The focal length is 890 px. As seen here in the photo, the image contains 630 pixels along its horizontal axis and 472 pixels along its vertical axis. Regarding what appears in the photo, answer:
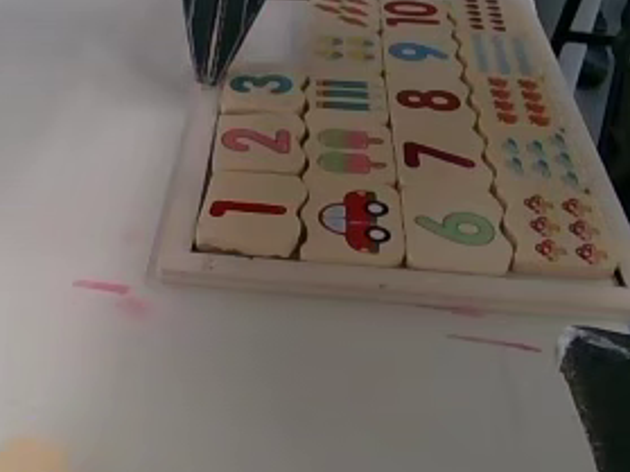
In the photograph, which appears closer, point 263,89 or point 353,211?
point 353,211

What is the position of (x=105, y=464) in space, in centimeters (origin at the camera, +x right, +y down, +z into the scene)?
(-4.4, 4.8, 18.0)

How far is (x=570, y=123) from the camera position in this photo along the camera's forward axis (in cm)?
30.5

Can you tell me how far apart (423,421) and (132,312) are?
0.075 metres

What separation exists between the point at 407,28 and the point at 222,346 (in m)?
0.188

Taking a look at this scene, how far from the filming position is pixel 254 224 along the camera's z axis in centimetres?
24.2

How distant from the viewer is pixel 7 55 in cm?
32.8

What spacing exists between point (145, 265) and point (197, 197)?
0.030m

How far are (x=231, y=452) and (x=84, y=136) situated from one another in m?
0.139

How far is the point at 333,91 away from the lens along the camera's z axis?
1.012 feet

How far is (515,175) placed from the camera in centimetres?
27.5

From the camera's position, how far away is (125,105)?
304mm

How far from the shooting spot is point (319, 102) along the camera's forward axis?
30.2cm

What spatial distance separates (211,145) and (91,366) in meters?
0.097

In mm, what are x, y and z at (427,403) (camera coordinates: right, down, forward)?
(25, 38, 205)

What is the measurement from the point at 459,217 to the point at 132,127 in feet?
0.366

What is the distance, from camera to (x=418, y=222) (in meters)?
0.250

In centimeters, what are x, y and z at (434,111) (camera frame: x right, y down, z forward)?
(3.8, -4.1, 30.3)

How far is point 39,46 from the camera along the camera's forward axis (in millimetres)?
337
